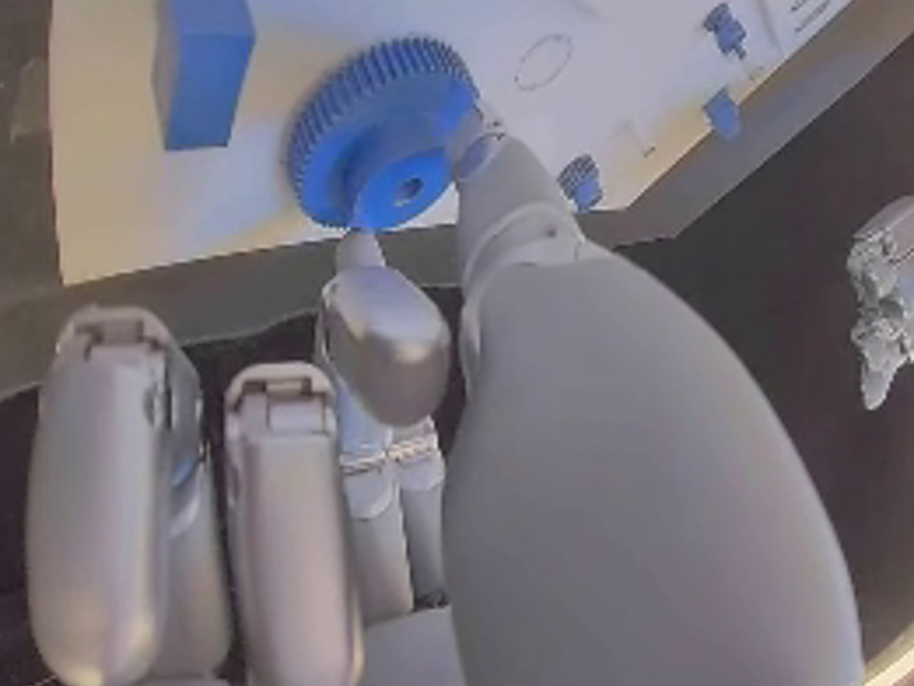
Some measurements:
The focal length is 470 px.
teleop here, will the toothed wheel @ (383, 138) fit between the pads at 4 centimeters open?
No.
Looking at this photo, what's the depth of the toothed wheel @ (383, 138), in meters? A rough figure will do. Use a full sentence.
Along the camera's viewing axis, the toothed wheel @ (383, 138) is 0.12 meters out.
